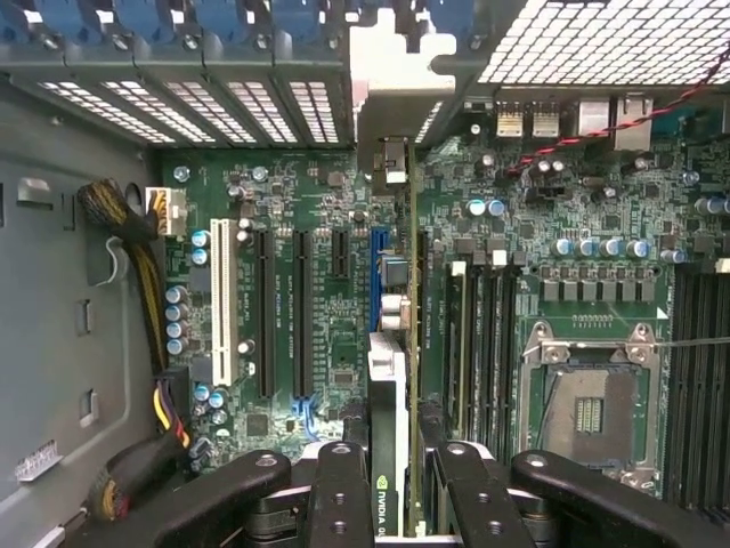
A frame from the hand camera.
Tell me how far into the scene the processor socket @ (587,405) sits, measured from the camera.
24.4 centimeters
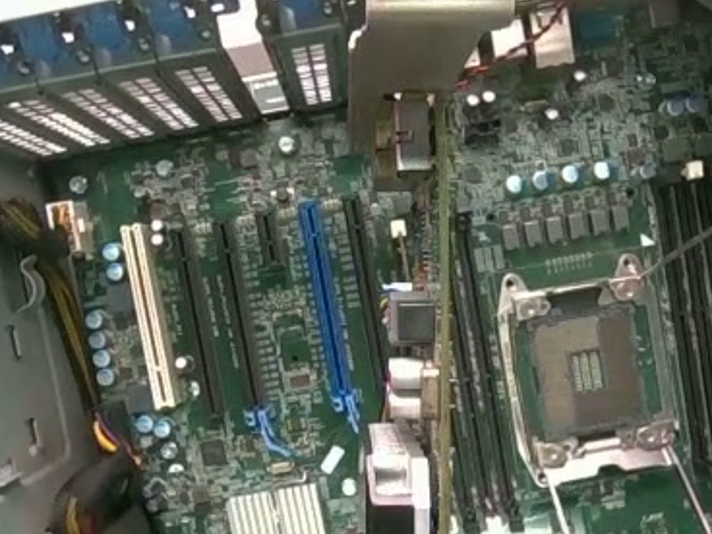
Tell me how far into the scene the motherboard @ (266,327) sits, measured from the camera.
36.0 centimeters
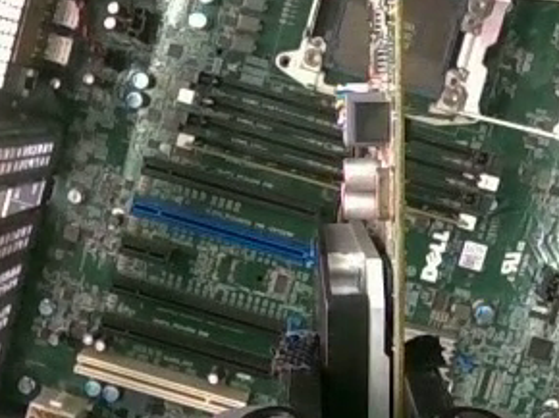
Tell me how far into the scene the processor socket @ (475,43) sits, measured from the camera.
35.2 centimeters
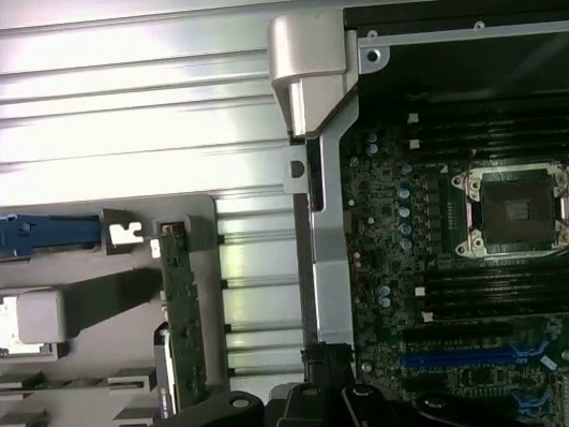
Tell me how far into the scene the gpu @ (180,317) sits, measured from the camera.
30.9 centimeters
